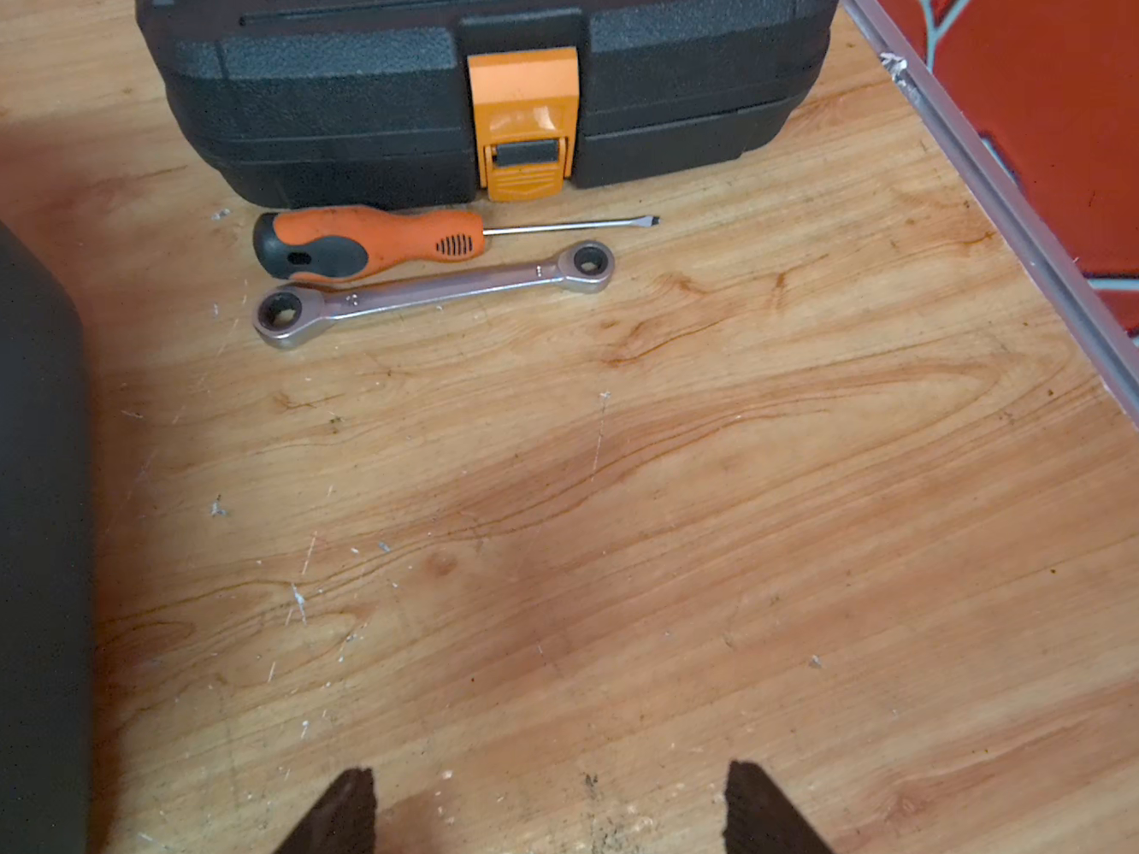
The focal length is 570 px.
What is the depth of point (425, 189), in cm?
22.3
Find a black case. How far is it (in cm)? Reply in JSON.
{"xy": [310, 65], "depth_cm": 18.2}
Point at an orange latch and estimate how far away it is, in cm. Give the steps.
Pixel: (528, 86)
Edge pixels: (475, 129), (576, 120)
Span in the image = √((576 − 475)² + (129 − 120)²) = 101 px
Physical span ≈ 3.6 cm
Distance from the camera = focal length × physical span / span in the image = 570 × 3.6 / 101 = 20.3 cm
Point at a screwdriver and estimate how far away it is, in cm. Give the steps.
Pixel: (339, 243)
Edge pixels: (255, 251), (658, 217)
Span in the image = √((658 − 255)² + (251 − 217)²) = 404 px
Physical span ≈ 15.9 cm
Distance from the camera = focal length × physical span / span in the image = 570 × 15.9 / 404 = 22.4 cm
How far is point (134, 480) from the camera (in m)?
0.202
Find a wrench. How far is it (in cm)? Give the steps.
Pixel: (299, 310)
Edge pixels: (254, 322), (613, 256)
Span in the image = √((613 − 254)² + (322 − 256)²) = 365 px
Physical span ≈ 14.0 cm
Distance from the camera = focal length × physical span / span in the image = 570 × 14.0 / 365 = 21.9 cm
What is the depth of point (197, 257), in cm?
23.3
